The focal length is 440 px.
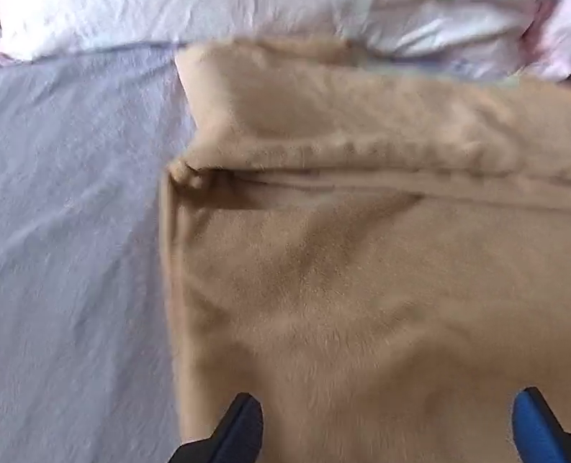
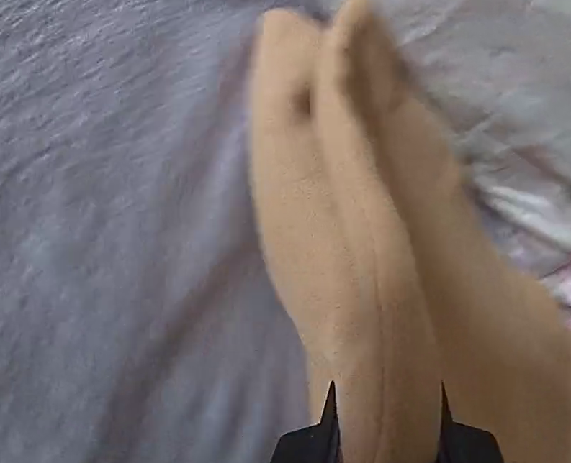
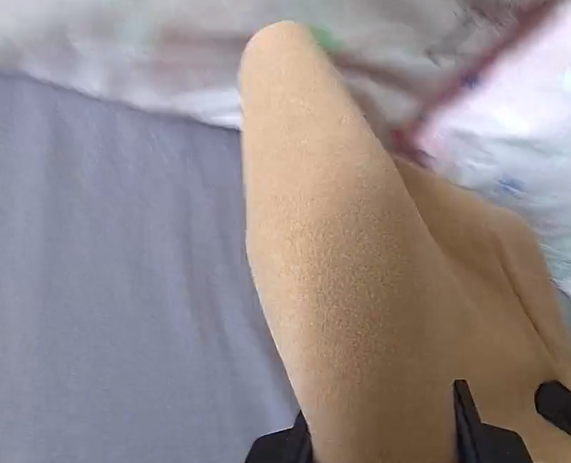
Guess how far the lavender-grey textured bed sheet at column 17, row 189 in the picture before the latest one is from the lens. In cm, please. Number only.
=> 8.3
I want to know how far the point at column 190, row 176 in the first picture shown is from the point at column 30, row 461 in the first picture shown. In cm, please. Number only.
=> 13.7
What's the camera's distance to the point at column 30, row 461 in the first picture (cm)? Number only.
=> 11.8
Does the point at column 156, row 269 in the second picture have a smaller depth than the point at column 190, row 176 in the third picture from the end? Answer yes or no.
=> Yes.
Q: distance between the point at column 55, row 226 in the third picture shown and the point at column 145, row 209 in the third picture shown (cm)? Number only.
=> 4.3
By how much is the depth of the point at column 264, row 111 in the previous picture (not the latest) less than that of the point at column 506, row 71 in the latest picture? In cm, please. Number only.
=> 15.4
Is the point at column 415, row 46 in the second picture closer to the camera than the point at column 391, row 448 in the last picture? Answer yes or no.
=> No.
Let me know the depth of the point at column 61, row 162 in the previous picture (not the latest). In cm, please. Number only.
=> 9.2
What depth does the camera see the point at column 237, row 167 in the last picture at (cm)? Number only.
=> 23.4
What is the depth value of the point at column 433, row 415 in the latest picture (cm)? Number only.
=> 9.7
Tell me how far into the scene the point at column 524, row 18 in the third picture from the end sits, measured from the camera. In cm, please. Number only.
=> 37.3
